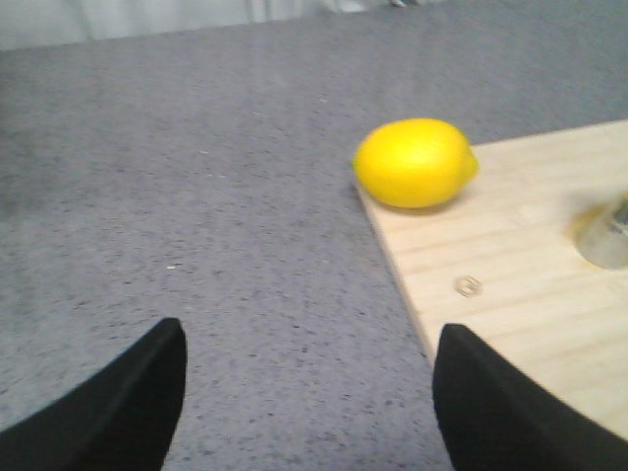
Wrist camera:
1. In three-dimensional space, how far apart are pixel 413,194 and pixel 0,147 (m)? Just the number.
0.386
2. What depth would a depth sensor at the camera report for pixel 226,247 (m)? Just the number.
0.378
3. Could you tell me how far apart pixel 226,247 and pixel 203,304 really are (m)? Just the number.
0.053
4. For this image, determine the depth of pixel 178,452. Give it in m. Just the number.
0.282
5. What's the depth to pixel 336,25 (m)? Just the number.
0.612
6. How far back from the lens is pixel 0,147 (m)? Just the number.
0.459
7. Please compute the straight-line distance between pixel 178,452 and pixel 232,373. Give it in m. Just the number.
0.052
